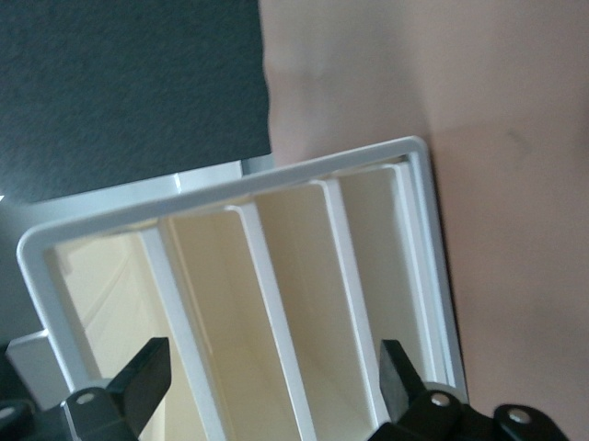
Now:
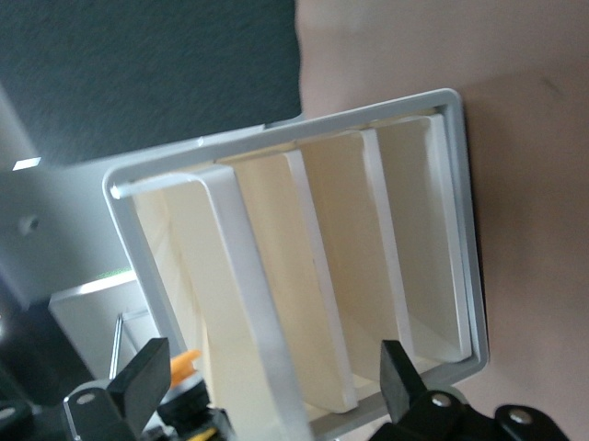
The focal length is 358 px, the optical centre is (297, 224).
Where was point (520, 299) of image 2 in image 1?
[499, 359]
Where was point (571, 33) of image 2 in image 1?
[530, 87]
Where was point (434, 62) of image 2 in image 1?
[398, 109]
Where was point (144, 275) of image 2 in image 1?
[71, 351]
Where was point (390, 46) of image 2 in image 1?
[354, 91]
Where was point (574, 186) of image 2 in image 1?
[547, 243]
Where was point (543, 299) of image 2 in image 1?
[523, 362]
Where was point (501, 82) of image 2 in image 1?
[465, 131]
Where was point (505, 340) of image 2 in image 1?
[486, 402]
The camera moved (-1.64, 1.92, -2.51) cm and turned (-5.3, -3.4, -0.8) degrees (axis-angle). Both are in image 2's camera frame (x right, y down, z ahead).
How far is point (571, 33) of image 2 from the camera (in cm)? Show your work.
Same point in image 1: (530, 87)
Lens distortion: small
Without the rotation = (530, 87) rotated by (5.3, 3.4, 0.8) degrees = (575, 44)
Parallax in y = 44 − 33 = 11 px
Pixels from centre = 44 − 224 = -180 px
Depth = (focal length × move down − pixels from centre × move ahead) ÷ parallax = (358 × 1.92 − (-180) × (-2.51)) ÷ 11 = (687.36 − 451.8) ÷ 11 = 235.56 ÷ 11 = 21.4 cm
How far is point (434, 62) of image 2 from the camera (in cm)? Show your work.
Same point in image 1: (398, 109)
Lens distortion: small
Without the rotation = (398, 109) rotated by (5.3, 3.4, 0.8) degrees = (427, 70)
Parallax in y = 70 − 62 = 8 px, too small to triangulate
Depth by eye ≈ 32.9 cm
